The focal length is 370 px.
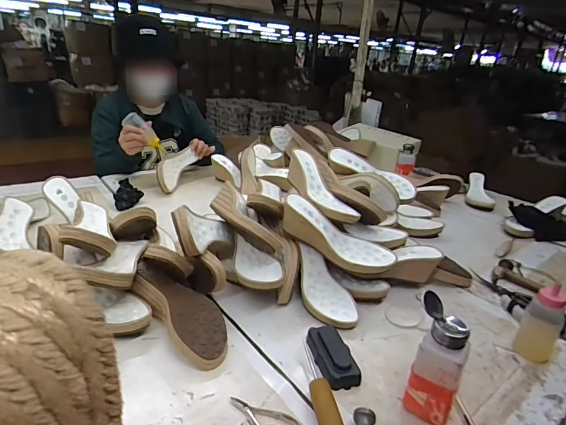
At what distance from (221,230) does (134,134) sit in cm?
54.7

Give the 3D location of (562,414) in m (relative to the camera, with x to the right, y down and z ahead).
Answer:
(0.372, 0.270, 0.495)

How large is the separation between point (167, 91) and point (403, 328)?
3.559 feet

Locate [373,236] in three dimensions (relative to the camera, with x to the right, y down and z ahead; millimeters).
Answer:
(183, 49, 752)

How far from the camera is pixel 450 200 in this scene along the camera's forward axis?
47.27 inches

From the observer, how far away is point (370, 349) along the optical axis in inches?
23.12

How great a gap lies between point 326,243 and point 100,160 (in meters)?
0.948

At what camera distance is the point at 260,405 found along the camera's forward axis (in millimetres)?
471

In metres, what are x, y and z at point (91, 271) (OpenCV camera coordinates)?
(-0.263, 0.081, 0.510)

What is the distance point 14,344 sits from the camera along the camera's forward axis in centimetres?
9.8

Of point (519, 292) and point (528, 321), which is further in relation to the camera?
point (519, 292)

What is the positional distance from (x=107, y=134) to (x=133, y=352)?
948mm

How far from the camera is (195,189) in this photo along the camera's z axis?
118.7 centimetres

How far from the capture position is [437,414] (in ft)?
1.499

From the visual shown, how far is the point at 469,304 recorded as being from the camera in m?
0.715

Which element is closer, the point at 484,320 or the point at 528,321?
the point at 528,321

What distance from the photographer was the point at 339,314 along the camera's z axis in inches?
24.67

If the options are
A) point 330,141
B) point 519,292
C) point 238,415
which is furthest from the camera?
point 330,141

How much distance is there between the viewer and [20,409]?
0.320ft

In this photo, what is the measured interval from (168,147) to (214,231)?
832 millimetres

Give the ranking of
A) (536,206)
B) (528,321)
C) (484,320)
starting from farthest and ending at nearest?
(536,206) → (484,320) → (528,321)

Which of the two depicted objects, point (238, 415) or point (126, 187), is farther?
point (126, 187)

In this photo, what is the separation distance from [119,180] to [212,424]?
879mm
